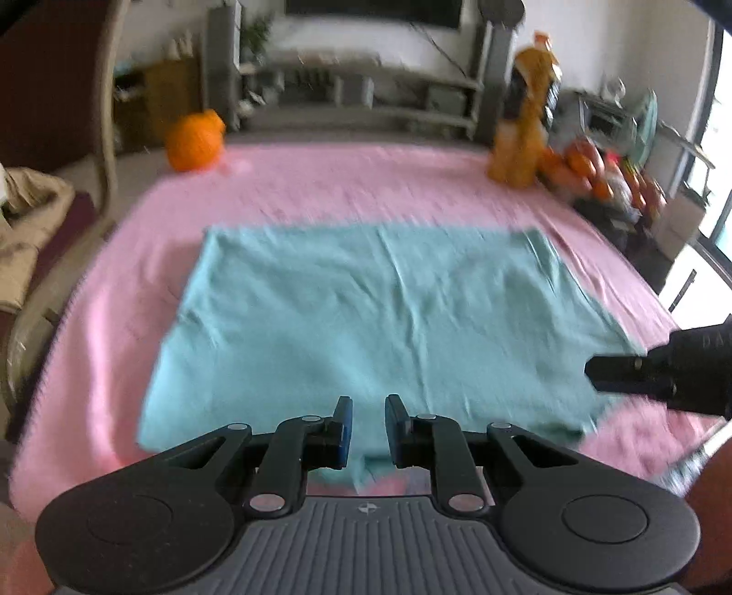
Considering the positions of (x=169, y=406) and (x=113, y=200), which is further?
(x=113, y=200)

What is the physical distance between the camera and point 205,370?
0.205m

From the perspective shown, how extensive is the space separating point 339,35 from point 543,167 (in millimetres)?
2058

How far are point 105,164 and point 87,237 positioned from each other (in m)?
0.138

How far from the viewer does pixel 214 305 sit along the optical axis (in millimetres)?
238

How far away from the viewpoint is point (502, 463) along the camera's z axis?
77 mm

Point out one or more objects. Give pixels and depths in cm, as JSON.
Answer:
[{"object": "fuzzy pink blanket", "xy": [320, 183], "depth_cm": 43.8}, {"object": "pale teal cotton garment", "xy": [366, 321], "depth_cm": 25.4}, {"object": "round orange plush toy", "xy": [194, 142], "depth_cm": 41.5}]

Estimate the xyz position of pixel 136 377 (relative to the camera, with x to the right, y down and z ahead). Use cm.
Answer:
(-16.2, 3.8, 19.5)

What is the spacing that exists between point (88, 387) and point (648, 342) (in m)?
0.514

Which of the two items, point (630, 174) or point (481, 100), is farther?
point (481, 100)

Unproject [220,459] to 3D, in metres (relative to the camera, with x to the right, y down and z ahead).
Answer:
(-0.036, 0.033, 0.072)

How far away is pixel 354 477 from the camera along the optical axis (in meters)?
0.167

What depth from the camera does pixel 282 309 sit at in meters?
0.253

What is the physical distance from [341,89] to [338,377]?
222.4 centimetres

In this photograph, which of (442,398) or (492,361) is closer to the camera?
(442,398)

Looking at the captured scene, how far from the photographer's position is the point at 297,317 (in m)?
0.249

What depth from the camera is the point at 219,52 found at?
1.490 meters

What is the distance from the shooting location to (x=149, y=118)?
1580 mm
